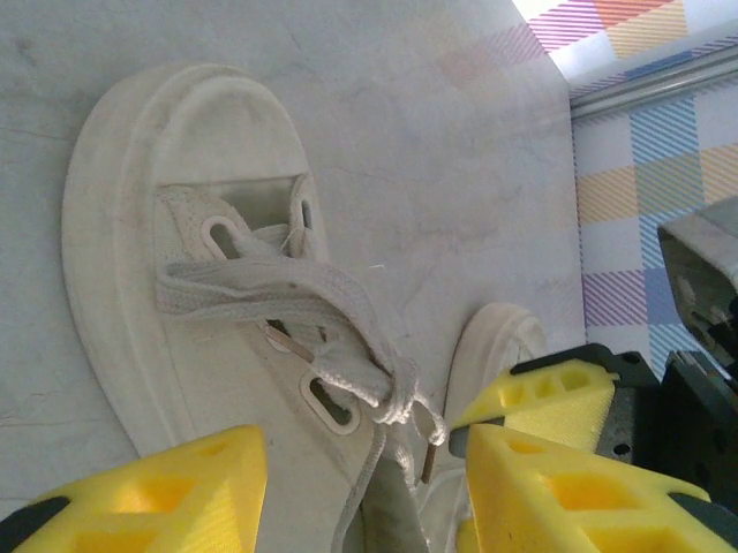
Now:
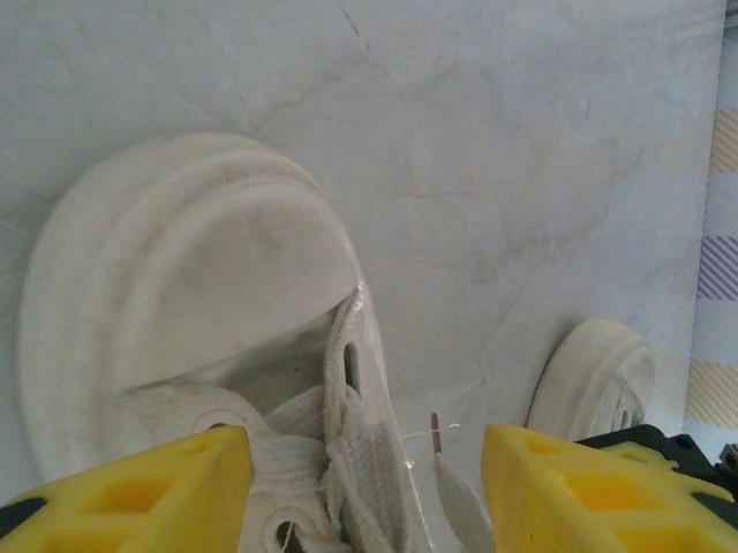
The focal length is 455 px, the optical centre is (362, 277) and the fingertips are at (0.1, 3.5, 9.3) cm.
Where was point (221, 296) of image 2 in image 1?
[225, 138]
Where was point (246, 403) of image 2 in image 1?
[238, 215]
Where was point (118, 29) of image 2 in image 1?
[145, 9]
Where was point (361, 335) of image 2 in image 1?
[312, 199]
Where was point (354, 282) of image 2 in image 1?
[306, 168]
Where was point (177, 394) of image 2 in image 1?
[193, 196]
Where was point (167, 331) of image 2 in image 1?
[190, 149]
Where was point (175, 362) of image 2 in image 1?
[193, 174]
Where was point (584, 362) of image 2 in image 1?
[489, 328]
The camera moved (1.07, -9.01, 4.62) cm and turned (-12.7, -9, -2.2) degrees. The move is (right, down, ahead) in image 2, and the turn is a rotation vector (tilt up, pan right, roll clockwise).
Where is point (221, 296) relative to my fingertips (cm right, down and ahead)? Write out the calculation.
Match in image 1: (225, 138)
Lens distortion: small
With the camera's turn undone = (225, 138) rotated by (12.7, 9, 2.2) degrees = (298, 21)
Disparity in y = 21 - 296 = -275 px
Pixels from centre = 21 - 277 = -256 px
Depth = (focal length × move down - pixels from centre × move ahead) / disparity = (455 × (-9.01) - (-256) × 4.62) / (-275) = (-4099.55 - (-1182.72)) / (-275) = -2916.83 / (-275) = 10.6 cm
Right of the camera = (x - centre x) × depth / focal length = (221 - 362) × 10.6 / 455 = -3.3 cm
Down from the camera = (y - centre y) × depth / focal length = (296 - 277) × 10.6 / 455 = 0.4 cm
From the fingertips = (right, down, depth) - fingertips = (-3.3, 0.4, 10.6) - (0.1, 3.5, 9.3) = (-3.4, -3.1, 1.3) cm
Between the fingers? no
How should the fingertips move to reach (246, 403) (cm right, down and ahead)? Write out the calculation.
Match in image 1: (238, 215)
Lens distortion: small
With the camera's turn undone = (238, 215) rotated by (12.7, 9, 2.2) degrees = (312, 107)
Disparity in y = 107 - 403 = -296 px
Pixels from centre = 107 - 277 = -170 px
Depth = (focal length × move down - pixels from centre × move ahead) / disparity = (455 × (-9.01) - (-170) × 4.62) / (-296) = (-4099.55 - (-785.4)) / (-296) = -3314.15 / (-296) = 11.2 cm
Right of the camera = (x - centre x) × depth / focal length = (246 - 362) × 11.2 / 455 = -2.9 cm
Down from the camera = (y - centre y) × depth / focal length = (403 - 277) × 11.2 / 455 = 3.1 cm
From the fingertips = (right, down, depth) - fingertips = (-2.9, 3.1, 11.2) - (0.1, 3.5, 9.3) = (-3.0, -0.4, 1.9) cm
Between the fingers? no
